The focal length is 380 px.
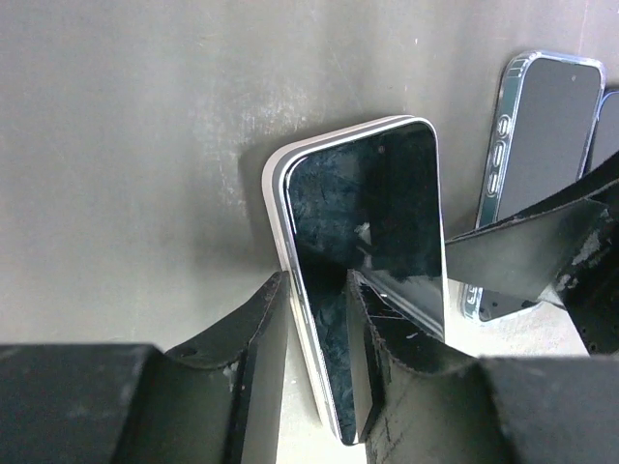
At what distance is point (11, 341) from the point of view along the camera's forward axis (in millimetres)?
115

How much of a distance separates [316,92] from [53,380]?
0.422ft

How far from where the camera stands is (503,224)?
0.173m

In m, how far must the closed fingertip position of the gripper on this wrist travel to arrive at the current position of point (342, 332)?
0.025

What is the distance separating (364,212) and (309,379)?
0.089 meters

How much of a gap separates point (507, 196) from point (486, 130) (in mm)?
36

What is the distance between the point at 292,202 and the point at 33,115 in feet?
0.254

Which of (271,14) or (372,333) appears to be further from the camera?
(271,14)

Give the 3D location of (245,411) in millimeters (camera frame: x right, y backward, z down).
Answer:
(-12, -63, 30)

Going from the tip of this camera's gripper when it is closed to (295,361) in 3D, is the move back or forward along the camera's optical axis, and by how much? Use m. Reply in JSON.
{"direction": "forward", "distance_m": 0.023}

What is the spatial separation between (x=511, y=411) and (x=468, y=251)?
0.532 feet

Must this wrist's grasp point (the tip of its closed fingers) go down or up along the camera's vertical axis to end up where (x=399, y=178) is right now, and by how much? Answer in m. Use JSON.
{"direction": "up", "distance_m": 0.040}

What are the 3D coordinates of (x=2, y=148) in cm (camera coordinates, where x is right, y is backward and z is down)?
(-8.5, -10.2, -2.3)

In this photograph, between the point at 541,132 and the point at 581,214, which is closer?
the point at 581,214

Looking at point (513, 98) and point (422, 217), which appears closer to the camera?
point (422, 217)

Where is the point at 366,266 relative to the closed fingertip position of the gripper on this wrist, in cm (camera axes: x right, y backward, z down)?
(2.0, -0.2, -0.6)

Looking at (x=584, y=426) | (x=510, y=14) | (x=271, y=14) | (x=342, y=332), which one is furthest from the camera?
(x=510, y=14)

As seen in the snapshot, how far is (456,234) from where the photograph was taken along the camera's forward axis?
0.658 feet

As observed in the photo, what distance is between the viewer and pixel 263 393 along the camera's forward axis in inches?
3.14

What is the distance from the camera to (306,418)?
18.6 cm

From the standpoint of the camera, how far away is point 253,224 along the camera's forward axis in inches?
5.66

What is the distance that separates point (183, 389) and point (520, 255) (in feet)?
0.574

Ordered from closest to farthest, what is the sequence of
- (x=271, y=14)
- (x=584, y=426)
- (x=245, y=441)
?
(x=584, y=426), (x=245, y=441), (x=271, y=14)

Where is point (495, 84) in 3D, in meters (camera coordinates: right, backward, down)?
(0.089, -0.185, -0.073)

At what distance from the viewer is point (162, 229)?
5.05 inches

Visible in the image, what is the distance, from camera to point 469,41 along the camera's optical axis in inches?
6.66

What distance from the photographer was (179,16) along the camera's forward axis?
0.370ft
